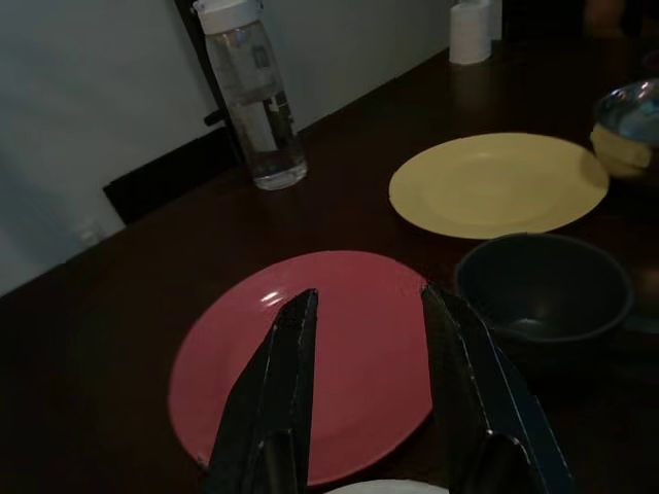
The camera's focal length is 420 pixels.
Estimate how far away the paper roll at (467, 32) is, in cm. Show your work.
Physical size ~ 7.0 cm
Edges: (450, 32), (490, 32)
Size in pixels = 490 - 450 = 40 px
Depth = focal length * physical size / size in pixels = 420 * 7.0 / 40 = 73.5 cm
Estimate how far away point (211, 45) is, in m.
0.445
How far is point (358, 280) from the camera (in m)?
0.346
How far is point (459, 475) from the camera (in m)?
0.073
